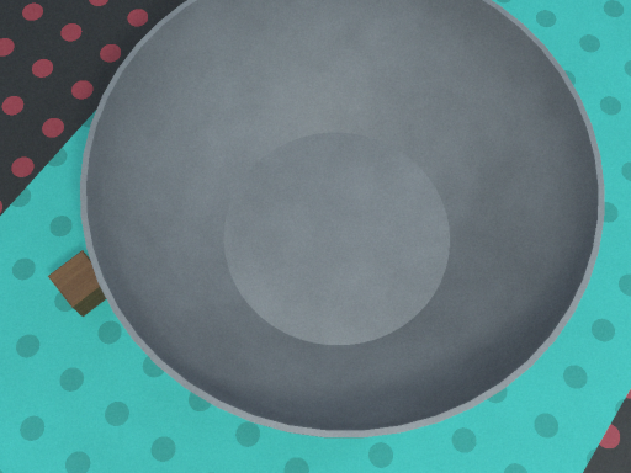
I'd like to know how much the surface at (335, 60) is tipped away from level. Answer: Around 51 deg.
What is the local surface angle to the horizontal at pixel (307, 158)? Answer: Around 0 deg.
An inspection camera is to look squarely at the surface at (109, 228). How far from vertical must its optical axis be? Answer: Around 72 deg.
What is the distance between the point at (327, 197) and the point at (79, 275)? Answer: Around 14 centimeters.
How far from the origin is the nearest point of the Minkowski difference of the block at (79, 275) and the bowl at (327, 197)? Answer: Around 3 centimeters.
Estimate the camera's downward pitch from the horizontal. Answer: Around 70 deg.
